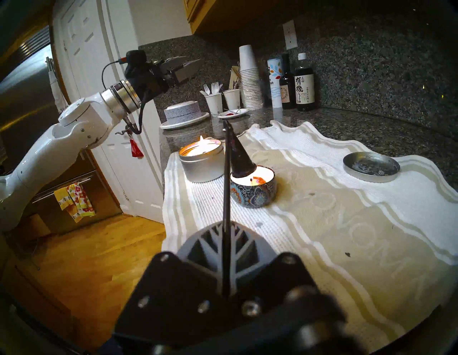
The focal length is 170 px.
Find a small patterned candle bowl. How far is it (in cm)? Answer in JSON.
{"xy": [255, 190], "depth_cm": 19.8}
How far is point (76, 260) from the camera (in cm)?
134.2
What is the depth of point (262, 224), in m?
0.188
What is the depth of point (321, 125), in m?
0.456
